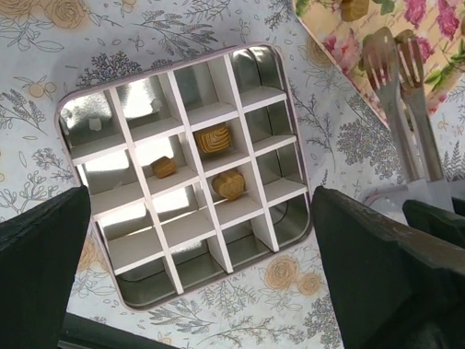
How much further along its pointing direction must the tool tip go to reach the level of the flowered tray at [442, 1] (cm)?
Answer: 30.9 cm.
